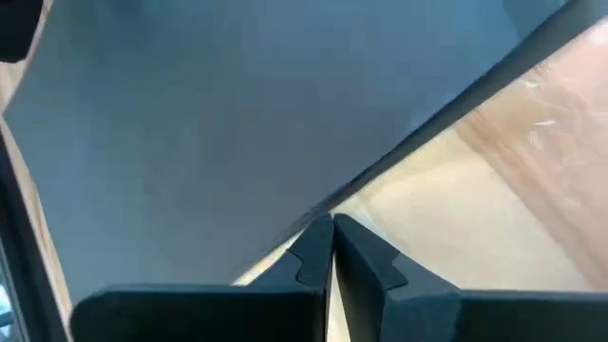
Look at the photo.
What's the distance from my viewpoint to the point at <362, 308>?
7.2 centimeters.

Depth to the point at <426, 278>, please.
6.2 centimeters.

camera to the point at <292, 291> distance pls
3.5 centimeters.

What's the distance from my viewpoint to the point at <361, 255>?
7.2 centimeters.

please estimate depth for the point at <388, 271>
6.4 centimeters.

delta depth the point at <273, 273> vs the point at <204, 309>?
2.8 centimeters.

